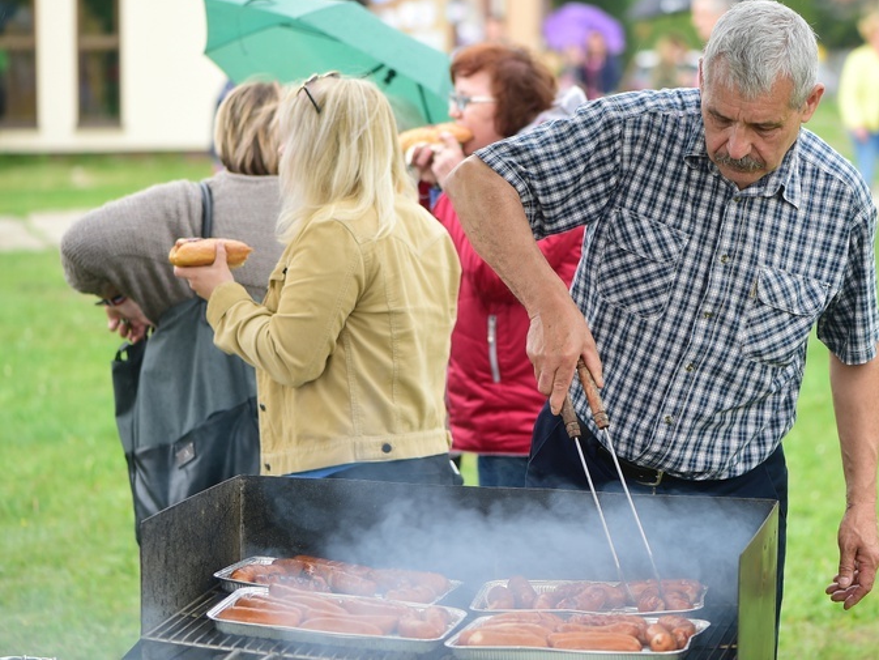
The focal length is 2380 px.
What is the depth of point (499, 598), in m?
5.621
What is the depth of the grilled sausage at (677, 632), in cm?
514.8
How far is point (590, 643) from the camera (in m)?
5.004
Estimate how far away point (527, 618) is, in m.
5.328
